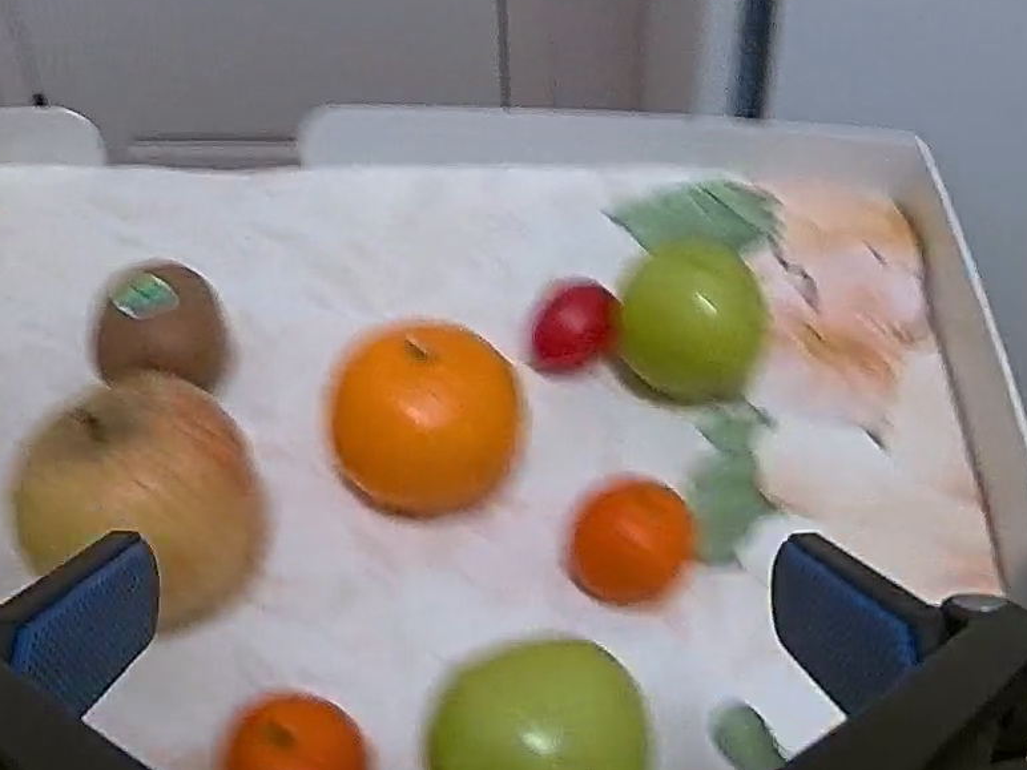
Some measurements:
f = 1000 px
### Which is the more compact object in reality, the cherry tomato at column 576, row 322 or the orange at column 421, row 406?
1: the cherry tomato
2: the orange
1

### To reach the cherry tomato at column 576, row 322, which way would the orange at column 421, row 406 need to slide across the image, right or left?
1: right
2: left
1

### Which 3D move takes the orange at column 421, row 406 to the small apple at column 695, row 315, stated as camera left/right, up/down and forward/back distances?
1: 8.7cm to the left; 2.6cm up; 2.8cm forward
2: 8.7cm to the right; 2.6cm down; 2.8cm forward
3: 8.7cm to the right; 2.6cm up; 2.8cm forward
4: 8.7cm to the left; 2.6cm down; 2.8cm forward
3

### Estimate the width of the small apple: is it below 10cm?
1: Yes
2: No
1

